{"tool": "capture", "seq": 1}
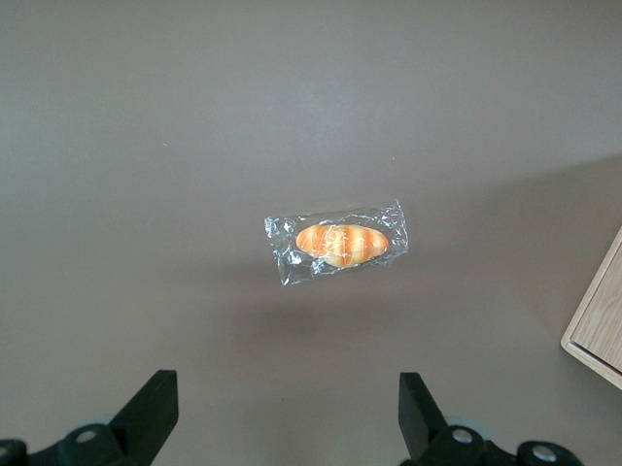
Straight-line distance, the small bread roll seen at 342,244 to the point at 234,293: 172 mm.
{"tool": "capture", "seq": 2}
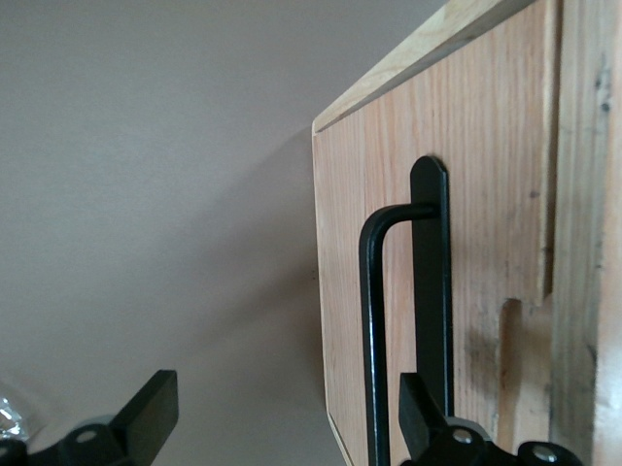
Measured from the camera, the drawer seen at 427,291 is 177 mm away.
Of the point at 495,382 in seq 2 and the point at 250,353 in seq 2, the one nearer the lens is the point at 495,382 in seq 2.
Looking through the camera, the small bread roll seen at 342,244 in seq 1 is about 507 mm away.
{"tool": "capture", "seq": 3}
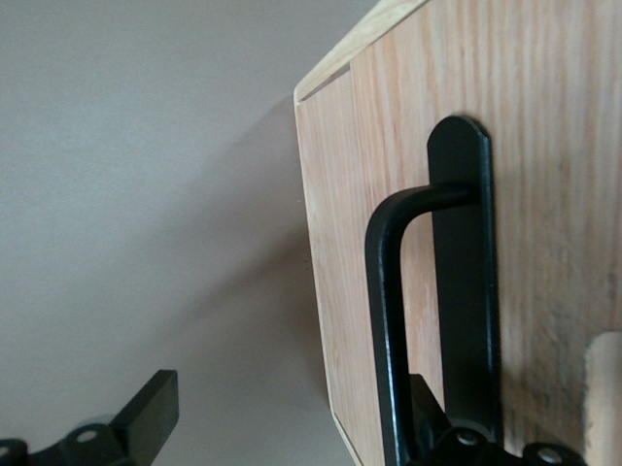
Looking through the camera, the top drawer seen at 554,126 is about 97 mm away.
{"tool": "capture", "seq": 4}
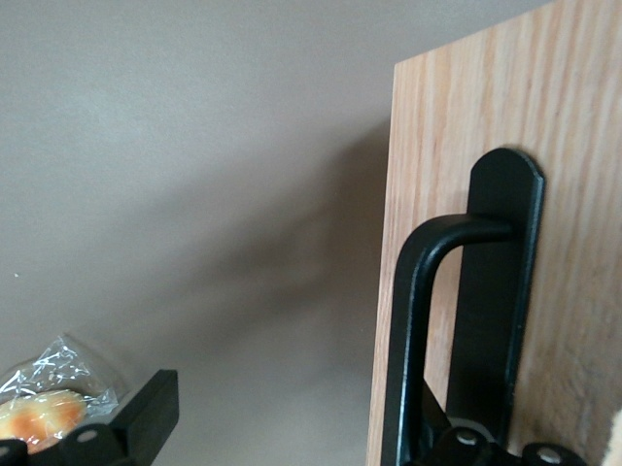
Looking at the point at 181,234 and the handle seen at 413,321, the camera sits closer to the handle seen at 413,321.
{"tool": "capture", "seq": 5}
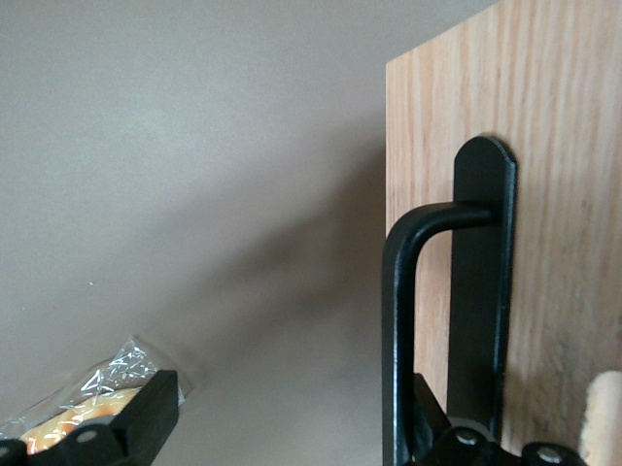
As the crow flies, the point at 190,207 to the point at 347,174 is 145 mm.
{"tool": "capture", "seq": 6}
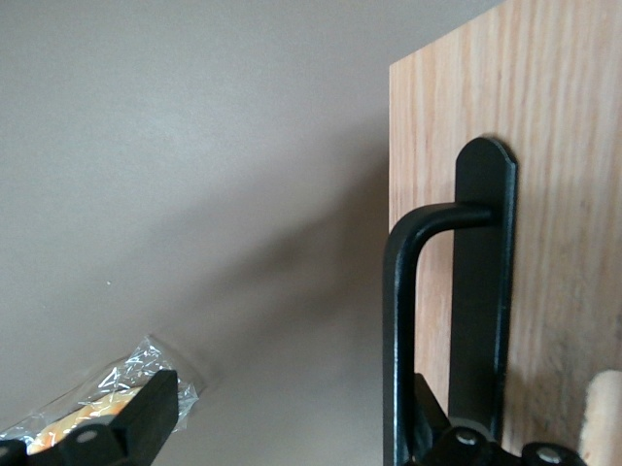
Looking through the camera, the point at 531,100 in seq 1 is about 526 mm away.
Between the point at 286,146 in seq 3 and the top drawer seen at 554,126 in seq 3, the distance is 268 mm.
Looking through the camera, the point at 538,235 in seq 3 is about 107 mm away.
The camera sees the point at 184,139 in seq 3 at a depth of 317 mm.
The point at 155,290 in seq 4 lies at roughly 329 mm from the camera.
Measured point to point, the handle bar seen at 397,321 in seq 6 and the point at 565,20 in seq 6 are 98 mm apart.
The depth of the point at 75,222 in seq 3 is 304 mm.
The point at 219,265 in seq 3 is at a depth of 343 mm.
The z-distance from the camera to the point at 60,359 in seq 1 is 550 mm.
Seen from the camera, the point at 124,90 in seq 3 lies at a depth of 299 mm.
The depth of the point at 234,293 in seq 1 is 543 mm.
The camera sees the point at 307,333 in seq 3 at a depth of 380 mm.
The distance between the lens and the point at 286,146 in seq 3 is 344 mm.
